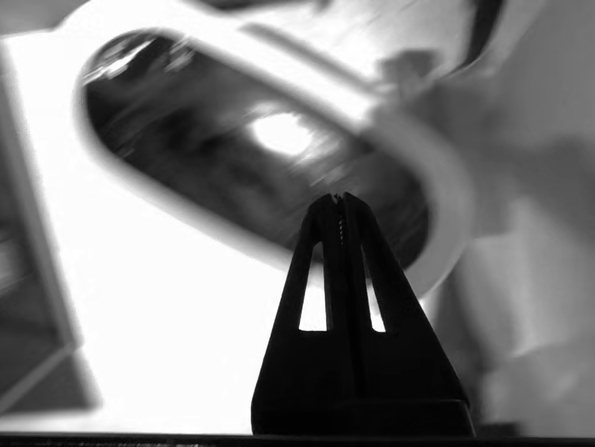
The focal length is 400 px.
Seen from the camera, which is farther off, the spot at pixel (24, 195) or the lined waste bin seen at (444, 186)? the spot at pixel (24, 195)
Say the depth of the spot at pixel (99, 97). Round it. I'd say 0.32 metres.
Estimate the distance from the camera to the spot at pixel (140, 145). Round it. It's roughly 0.34 metres from the lens.
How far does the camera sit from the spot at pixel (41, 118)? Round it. Estimated at 0.61 metres.
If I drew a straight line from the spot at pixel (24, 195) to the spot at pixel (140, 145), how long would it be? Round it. Roughly 0.41 metres.
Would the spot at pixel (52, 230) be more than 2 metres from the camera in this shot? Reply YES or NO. NO.
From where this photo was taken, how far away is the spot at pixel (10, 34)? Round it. 0.55 metres.
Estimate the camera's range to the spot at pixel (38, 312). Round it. Estimated at 0.67 metres.
